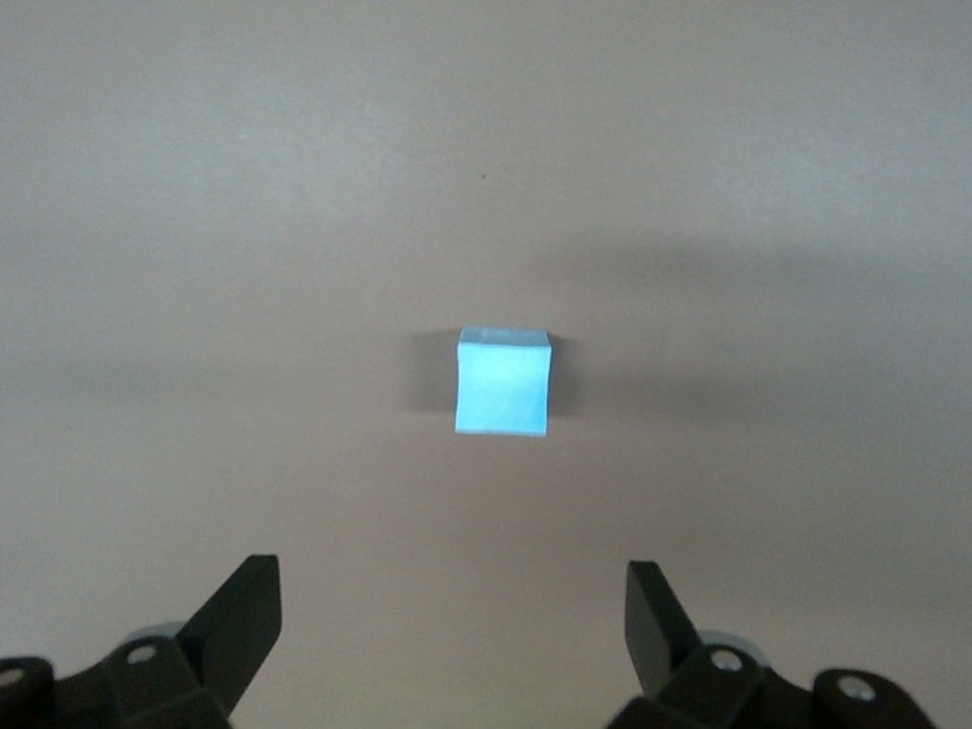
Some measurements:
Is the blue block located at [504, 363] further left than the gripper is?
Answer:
no
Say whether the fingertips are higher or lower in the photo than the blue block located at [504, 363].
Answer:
lower
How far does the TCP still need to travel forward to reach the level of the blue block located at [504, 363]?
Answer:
216 millimeters
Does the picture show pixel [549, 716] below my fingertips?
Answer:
yes
